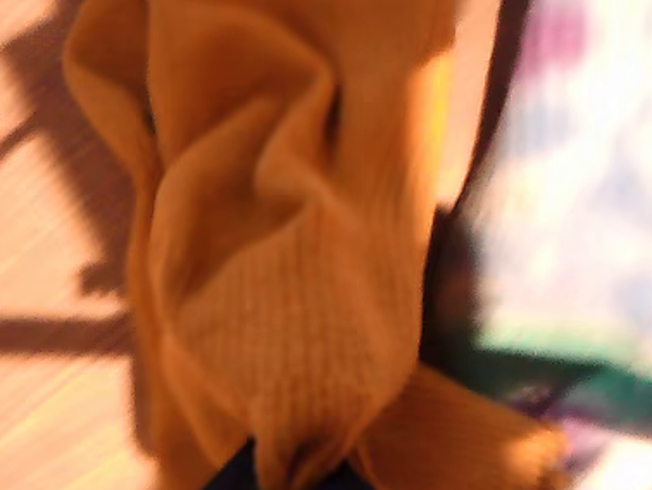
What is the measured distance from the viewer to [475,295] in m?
0.184

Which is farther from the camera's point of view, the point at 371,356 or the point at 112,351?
the point at 112,351

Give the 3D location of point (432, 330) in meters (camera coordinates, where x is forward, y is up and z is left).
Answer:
(0.188, -0.020, -0.025)

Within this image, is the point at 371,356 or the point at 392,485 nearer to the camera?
the point at 371,356

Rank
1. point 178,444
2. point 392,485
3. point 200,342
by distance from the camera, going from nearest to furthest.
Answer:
point 200,342, point 392,485, point 178,444

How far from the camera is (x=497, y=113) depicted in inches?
7.18

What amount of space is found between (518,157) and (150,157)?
8.5 centimetres

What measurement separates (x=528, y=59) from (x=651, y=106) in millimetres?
27

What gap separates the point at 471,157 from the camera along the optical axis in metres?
0.186

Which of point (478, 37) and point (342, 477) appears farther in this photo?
point (478, 37)

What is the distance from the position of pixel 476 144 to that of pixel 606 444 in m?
0.074

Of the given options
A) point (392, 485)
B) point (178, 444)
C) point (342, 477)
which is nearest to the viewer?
point (342, 477)

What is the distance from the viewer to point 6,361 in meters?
0.210

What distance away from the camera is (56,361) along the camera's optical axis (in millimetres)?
207

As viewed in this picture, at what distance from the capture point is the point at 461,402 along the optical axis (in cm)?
17.6

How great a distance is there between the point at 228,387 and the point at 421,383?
0.212ft

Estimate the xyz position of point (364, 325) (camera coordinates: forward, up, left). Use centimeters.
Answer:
(13.6, -1.4, -0.7)

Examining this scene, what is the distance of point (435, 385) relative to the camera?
17.7 centimetres

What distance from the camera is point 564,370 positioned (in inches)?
7.19

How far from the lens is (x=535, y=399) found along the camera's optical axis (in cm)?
18.4

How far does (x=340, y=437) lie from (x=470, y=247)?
0.081 meters

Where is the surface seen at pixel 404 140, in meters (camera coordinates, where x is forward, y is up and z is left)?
(0.167, 0.022, -0.016)

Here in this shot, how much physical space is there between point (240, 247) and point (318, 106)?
0.035 metres
